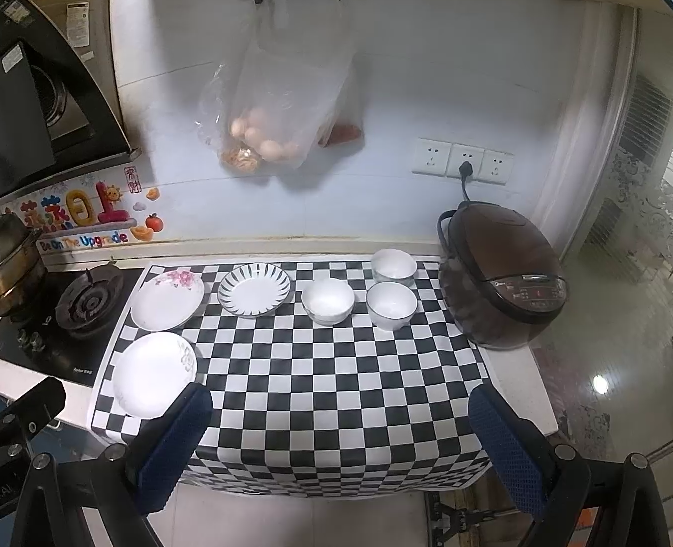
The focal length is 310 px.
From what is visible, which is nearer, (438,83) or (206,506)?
(438,83)

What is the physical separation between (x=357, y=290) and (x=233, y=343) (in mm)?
330

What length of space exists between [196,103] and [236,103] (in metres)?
0.128

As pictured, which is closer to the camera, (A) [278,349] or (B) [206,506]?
(A) [278,349]

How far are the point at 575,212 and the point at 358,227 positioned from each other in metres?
0.597

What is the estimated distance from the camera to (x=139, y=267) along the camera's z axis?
0.826 m

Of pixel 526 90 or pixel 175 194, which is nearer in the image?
pixel 526 90

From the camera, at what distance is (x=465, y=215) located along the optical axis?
649 mm

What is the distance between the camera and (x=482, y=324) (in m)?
0.583

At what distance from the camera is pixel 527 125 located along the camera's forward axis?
625 millimetres

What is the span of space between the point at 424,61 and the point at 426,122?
154 mm

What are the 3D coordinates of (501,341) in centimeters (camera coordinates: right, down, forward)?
(35.5, 14.2, 58.9)

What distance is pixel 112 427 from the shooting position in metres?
0.463

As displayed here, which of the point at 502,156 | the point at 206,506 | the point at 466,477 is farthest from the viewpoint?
the point at 206,506

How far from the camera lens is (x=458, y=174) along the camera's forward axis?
73.7 cm

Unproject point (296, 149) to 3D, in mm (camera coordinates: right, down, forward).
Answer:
(-85, -264, 620)

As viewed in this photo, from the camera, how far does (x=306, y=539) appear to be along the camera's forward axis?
885mm

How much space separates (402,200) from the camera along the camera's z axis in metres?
0.798

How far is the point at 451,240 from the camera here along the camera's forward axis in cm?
63.8

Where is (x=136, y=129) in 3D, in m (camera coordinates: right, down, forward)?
(-0.514, -0.383, 0.615)

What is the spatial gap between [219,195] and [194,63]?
0.365 metres

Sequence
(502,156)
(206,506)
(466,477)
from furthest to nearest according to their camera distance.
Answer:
(206,506) → (502,156) → (466,477)

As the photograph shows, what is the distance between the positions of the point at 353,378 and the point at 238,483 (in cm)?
38.4
